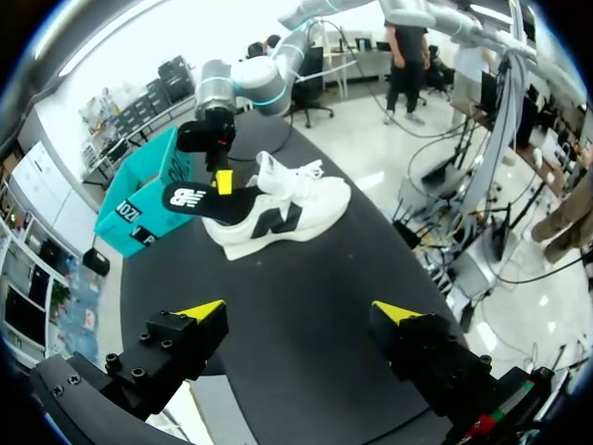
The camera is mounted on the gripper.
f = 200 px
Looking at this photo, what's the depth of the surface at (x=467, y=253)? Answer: Roughly 69.2 cm.
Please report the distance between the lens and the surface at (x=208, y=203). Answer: Roughly 32.1 cm.
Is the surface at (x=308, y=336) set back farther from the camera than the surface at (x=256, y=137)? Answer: No.
